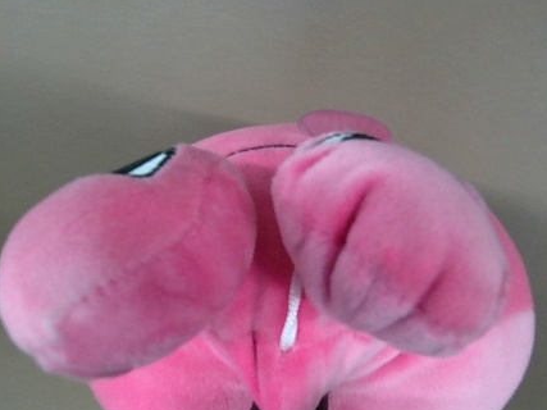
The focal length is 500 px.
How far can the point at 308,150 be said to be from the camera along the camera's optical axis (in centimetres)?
12.9

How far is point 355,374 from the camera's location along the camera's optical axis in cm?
13.7

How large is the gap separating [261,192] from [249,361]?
47mm

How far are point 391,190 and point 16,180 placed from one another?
0.810ft

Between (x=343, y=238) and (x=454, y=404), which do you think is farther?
(x=454, y=404)

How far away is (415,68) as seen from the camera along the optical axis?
256 mm

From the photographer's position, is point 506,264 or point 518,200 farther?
point 518,200

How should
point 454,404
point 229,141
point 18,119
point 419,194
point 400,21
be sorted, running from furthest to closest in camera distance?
point 18,119 > point 400,21 > point 229,141 > point 454,404 > point 419,194

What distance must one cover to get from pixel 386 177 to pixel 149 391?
4.16 inches

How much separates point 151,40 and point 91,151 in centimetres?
6.8

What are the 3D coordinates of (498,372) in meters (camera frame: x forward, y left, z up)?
(0.162, -0.079, -0.058)

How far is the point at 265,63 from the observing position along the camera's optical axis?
26.4 centimetres

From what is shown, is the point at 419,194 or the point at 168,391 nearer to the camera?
the point at 419,194

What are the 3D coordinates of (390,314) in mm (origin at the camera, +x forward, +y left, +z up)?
(107, -26, -24)

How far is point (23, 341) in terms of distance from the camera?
0.342 feet

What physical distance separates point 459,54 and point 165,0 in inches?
5.99

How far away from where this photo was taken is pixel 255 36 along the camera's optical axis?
26.2cm

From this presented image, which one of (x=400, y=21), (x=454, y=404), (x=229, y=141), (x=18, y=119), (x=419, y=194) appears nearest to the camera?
(x=419, y=194)

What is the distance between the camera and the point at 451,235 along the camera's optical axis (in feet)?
0.350

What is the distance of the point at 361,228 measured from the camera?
110 mm

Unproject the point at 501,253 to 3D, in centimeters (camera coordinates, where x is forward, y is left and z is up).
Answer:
(11.2, -5.4, -1.1)

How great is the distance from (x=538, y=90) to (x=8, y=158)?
28.9 cm

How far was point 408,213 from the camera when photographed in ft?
0.357
